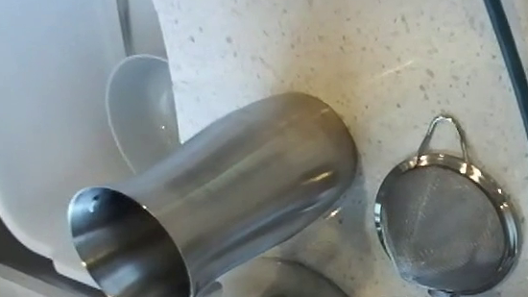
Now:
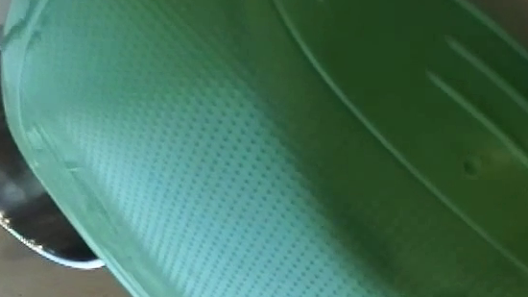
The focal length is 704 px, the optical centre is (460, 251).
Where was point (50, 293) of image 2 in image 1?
out of view
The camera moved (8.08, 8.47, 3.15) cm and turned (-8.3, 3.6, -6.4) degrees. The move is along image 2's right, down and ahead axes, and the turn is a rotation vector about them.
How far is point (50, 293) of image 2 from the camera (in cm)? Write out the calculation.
Same point in image 1: out of view, so can't triangulate
Estimated depth: about 65.9 cm
